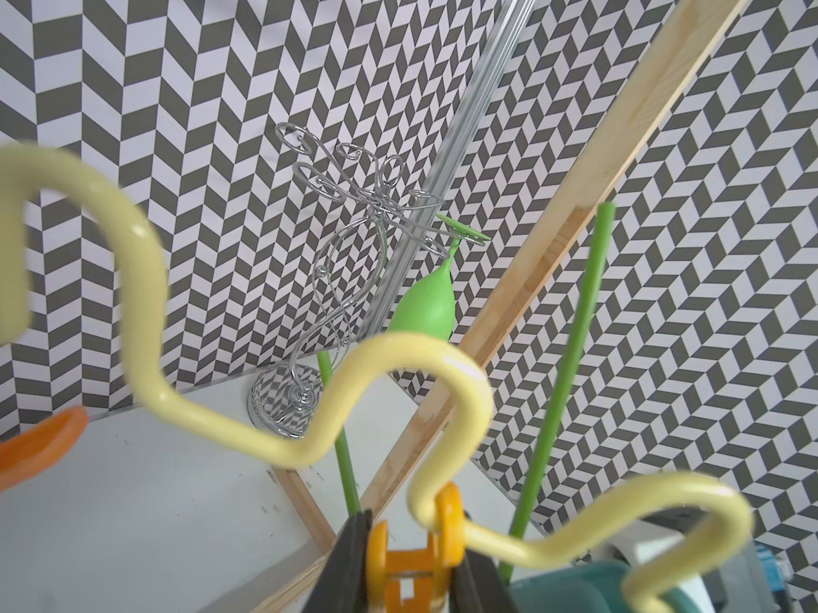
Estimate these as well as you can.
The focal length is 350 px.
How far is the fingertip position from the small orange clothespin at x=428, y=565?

about 0.023 meters

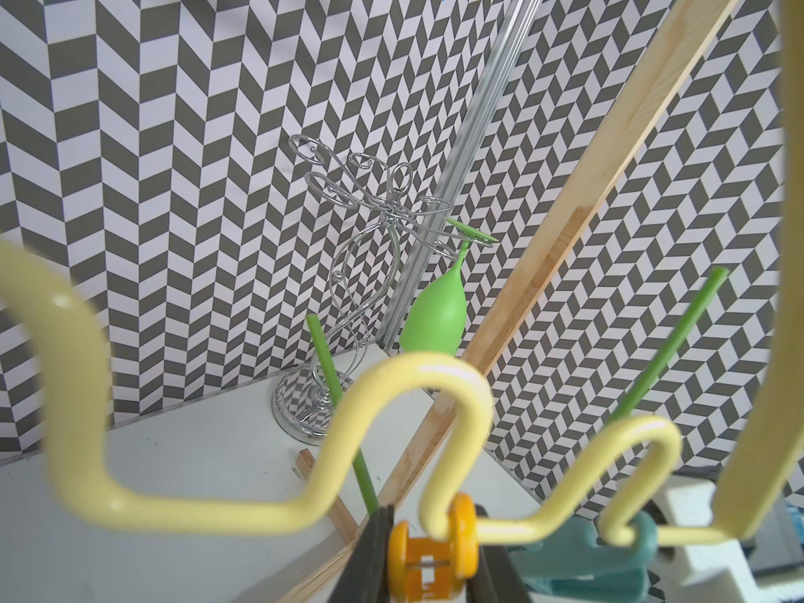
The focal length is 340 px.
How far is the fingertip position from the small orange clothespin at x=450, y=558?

about 0.022 meters

